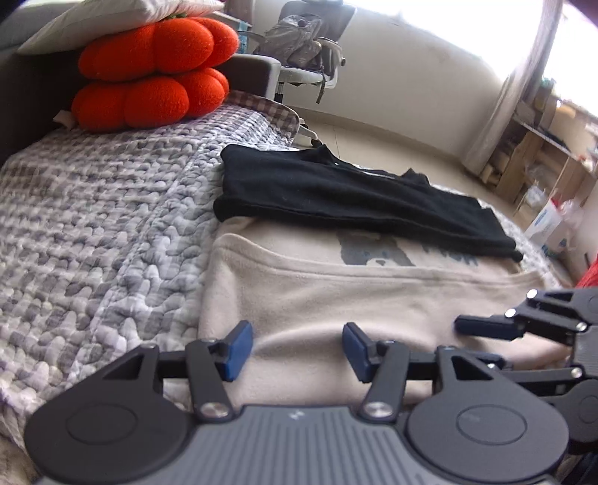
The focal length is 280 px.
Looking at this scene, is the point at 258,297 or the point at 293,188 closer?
the point at 258,297

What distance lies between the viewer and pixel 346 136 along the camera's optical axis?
76.04 inches

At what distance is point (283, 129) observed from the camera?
68.7 centimetres

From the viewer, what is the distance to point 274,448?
0.049 meters

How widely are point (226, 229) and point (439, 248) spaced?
0.226m

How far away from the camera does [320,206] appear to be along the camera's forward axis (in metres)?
0.264

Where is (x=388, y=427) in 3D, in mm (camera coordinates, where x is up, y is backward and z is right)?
(-38, -54, 22)

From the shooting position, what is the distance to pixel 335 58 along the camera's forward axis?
4.186ft

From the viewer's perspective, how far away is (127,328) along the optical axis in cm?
15.2

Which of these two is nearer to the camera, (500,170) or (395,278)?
(395,278)

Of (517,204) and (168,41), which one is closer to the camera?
(168,41)

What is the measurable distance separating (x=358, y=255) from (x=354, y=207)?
0.062m

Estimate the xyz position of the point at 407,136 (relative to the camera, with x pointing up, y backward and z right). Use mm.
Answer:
(1096, -2107, 961)

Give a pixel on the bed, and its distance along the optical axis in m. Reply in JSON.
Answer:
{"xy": [93, 223], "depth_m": 0.236}

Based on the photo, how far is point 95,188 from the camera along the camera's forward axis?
27.8 cm

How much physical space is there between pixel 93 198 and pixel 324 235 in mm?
277

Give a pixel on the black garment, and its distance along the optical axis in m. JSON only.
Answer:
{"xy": [355, 194], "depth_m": 0.290}

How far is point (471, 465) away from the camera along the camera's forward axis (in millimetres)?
37

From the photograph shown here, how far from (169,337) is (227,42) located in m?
0.586

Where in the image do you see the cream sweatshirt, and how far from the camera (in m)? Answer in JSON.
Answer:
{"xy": [336, 298], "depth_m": 0.194}
